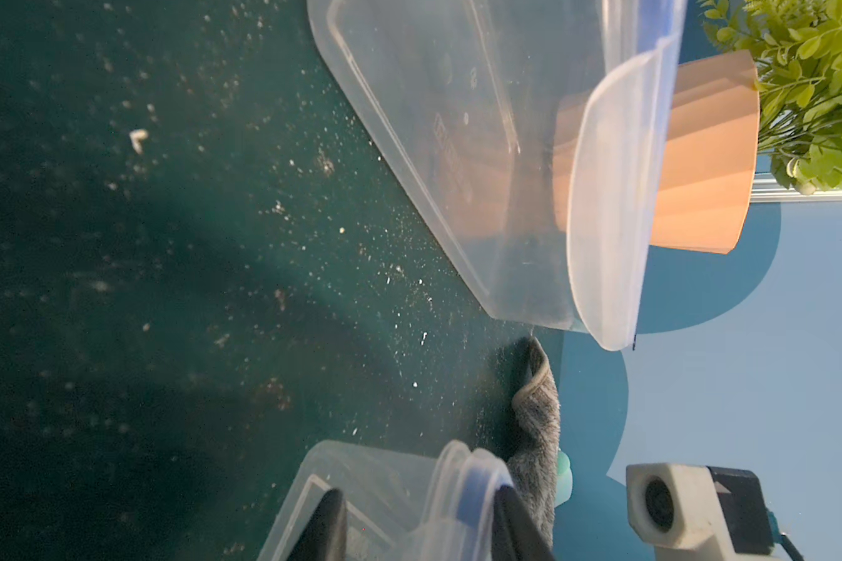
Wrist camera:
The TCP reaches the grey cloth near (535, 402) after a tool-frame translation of 0.094 m right, 0.159 m down and 0.189 m forward.
